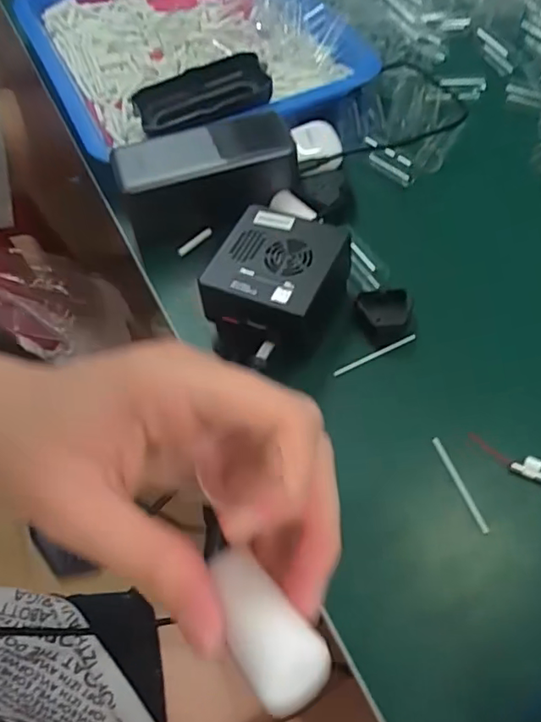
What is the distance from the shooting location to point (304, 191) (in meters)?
0.425

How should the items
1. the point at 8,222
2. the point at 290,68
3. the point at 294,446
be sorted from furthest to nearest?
the point at 8,222
the point at 290,68
the point at 294,446

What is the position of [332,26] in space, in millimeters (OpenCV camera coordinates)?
(56, -291, 515)

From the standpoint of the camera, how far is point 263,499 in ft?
0.463

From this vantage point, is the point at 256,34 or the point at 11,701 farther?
the point at 256,34

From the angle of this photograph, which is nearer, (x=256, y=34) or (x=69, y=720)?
(x=69, y=720)

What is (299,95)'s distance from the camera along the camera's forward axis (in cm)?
48.0

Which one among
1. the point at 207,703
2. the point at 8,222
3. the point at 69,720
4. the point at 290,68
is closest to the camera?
the point at 69,720

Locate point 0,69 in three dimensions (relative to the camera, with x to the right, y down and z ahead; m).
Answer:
(-0.419, -0.450, 0.933)

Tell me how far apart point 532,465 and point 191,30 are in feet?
1.690

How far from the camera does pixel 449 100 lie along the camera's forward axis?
0.516 meters

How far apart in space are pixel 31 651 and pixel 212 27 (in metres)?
0.564

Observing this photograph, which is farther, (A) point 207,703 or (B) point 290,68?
(B) point 290,68

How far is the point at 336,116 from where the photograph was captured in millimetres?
503

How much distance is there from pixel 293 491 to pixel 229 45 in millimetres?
536

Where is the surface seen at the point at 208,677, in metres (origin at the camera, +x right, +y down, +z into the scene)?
(-0.048, 0.246, 0.417)

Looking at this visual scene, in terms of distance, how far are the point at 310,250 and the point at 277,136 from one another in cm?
12.0

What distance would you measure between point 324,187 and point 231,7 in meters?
0.280

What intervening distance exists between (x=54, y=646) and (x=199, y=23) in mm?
565

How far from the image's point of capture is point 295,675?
13.3 centimetres

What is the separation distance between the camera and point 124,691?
0.393 meters

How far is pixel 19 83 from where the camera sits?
3.041 ft

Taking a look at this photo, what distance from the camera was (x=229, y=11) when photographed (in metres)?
0.584
